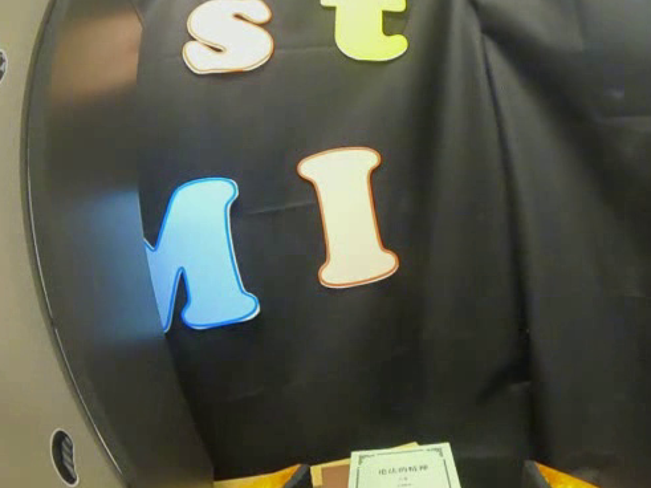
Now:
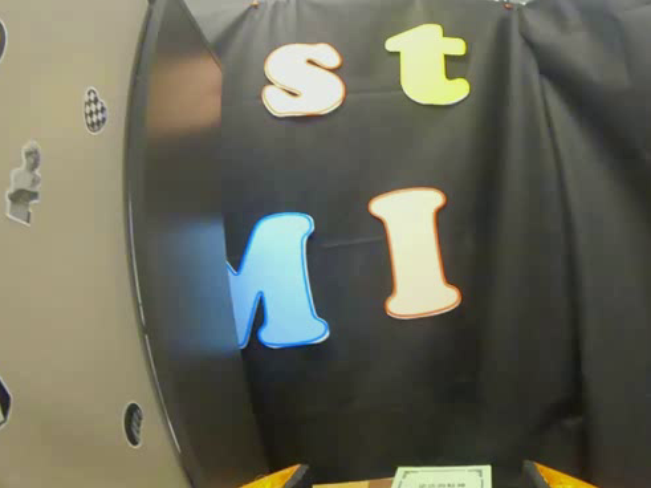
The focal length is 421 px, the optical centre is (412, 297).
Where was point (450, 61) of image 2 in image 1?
[388, 17]
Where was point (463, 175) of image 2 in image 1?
[399, 135]
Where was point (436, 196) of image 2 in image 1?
[371, 157]
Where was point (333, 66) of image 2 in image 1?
[262, 21]
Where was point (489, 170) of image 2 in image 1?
[427, 129]
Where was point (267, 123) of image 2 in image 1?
[186, 81]
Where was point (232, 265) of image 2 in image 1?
[149, 240]
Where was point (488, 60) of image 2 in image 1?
[428, 18]
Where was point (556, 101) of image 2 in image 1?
[499, 61]
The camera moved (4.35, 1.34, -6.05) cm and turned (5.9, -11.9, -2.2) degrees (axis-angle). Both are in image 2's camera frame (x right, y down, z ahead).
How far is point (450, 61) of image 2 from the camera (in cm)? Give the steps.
Match in image 1: (388, 17)
Lens distortion: too large to triangulate
Depth by eye ≈ 93.5 cm
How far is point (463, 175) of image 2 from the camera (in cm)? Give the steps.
Match in image 1: (399, 135)
Lens distortion: too large to triangulate
Depth by eye ≈ 92.2 cm
